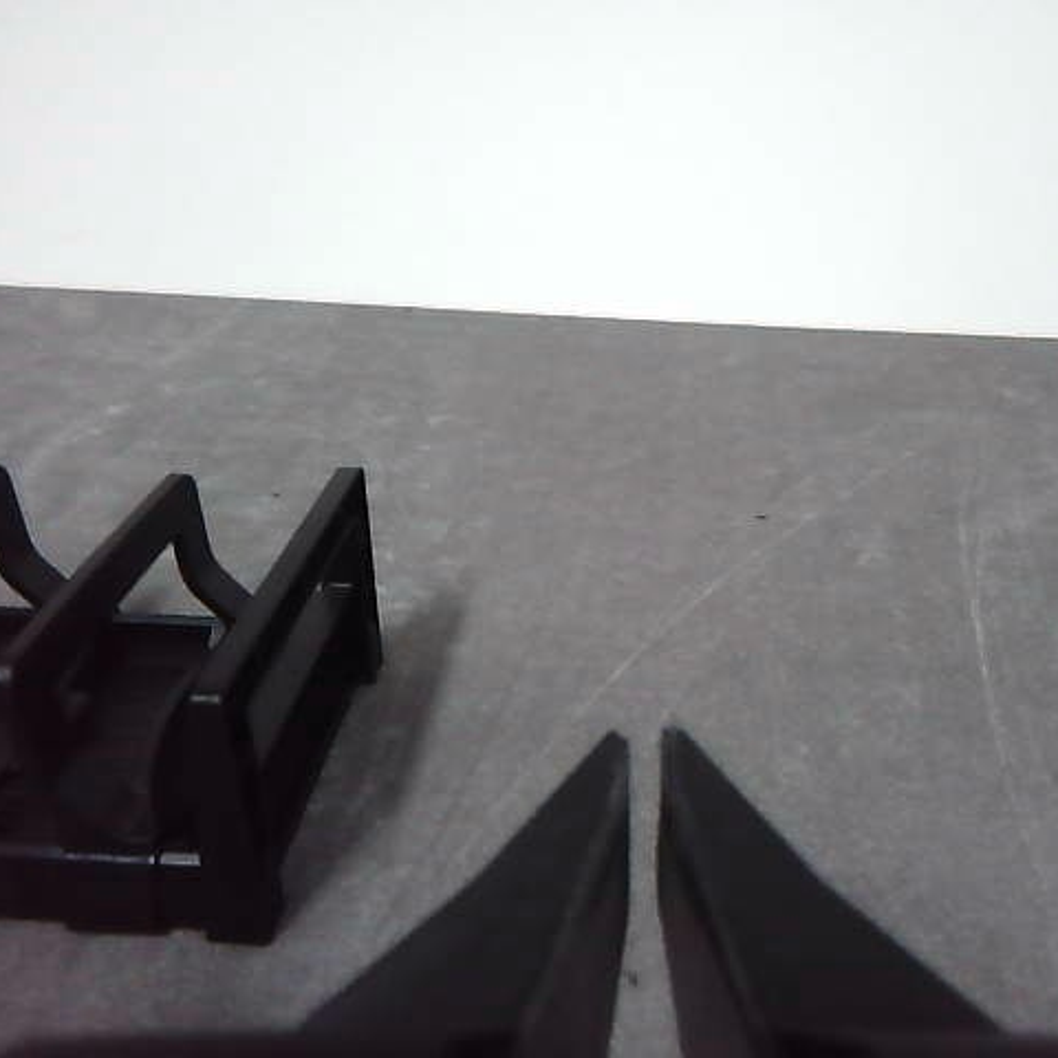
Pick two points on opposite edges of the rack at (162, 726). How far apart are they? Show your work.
Real size ≈ 12.3 cm
Opposite edges: (146, 932), (152, 491)
Size in pixels = √((152 - 146)² + (932 - 491)²) = 441 px
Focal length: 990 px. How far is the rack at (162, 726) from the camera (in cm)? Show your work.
Depth = focal length × real size / size in pixels = 990 × 12.3 / 441 = 27.6 cm
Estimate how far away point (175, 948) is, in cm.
25.1
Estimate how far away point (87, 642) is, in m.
0.254
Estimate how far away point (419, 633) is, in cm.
37.3
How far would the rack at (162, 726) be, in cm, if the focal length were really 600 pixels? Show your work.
Depth = focal length × real size / size in pixels = 600 × 12.3 / 441 = 16.7 cm
